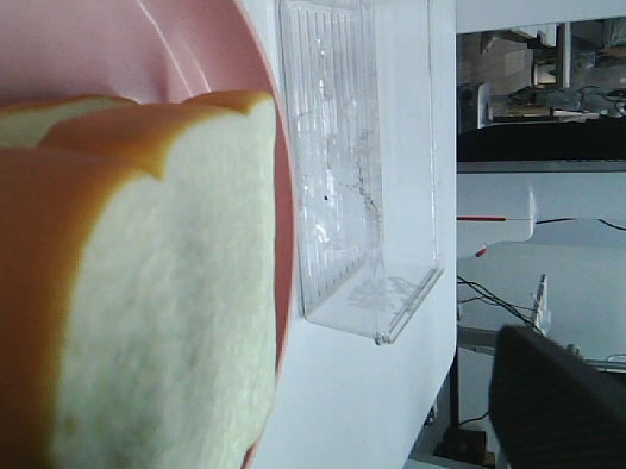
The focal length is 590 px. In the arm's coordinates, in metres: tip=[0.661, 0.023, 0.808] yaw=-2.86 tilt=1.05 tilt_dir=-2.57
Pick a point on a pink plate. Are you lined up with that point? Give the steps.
Pink plate: at (4, 30)
Going straight down, the gripper lands at: (18, 308)
Gap right in the picture ≈ -0.001 m
Gap up in the picture ≈ 0.073 m
Picture right, in the arm's axes = (cos(yaw), sin(yaw)) = (cos(-2.86), sin(-2.86)) = (-0.961, -0.278)
Picture up, in the arm's axes = (-sin(yaw), cos(yaw)) = (0.278, -0.961)
Move = gap right × picture right + gap up × picture up = -0.001 × (-0.961, -0.278) + 0.073 × (0.278, -0.961) = (0.021, -0.070) m
New position = tip + move = (0.661, 0.023) + (0.021, -0.070) = (0.682, -0.047) m
Length of the move = √(0.021² + (-0.070)²) = 0.073 m
Lined up (within 0.02 m)? 0.073 ≥ 0.02, so no
